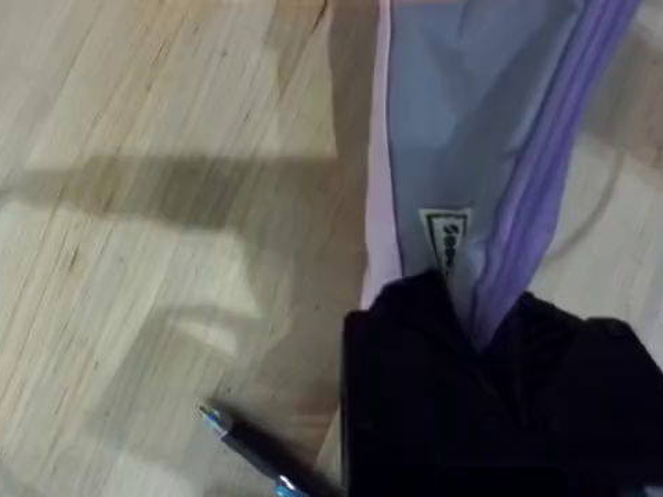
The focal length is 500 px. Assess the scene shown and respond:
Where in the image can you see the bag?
(488, 138)

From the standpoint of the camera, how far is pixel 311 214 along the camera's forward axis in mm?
256

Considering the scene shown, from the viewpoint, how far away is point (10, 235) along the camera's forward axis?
22.8 centimetres

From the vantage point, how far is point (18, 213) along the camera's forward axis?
22.9 centimetres

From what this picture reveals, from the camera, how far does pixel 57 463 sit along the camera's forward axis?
0.233 metres

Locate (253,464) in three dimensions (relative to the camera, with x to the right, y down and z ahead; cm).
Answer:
(-3.8, 10.6, 24.5)

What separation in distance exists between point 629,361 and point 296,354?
0.169 m

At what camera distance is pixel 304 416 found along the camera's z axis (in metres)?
0.256

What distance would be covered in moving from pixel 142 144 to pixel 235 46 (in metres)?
0.066

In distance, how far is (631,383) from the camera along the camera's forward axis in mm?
104

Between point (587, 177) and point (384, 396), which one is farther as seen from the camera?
point (587, 177)

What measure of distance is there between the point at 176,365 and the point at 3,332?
0.254 ft

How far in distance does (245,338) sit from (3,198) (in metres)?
0.127

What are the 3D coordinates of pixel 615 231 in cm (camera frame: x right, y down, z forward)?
(16.5, -1.0, 29.2)

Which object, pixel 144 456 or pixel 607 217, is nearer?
pixel 144 456

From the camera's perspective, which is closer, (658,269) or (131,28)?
(131,28)

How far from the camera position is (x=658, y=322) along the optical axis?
29.9 centimetres

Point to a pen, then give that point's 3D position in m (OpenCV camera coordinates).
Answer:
[245, 449], at (-0.042, 0.098, 0.243)

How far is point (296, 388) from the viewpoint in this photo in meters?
0.255
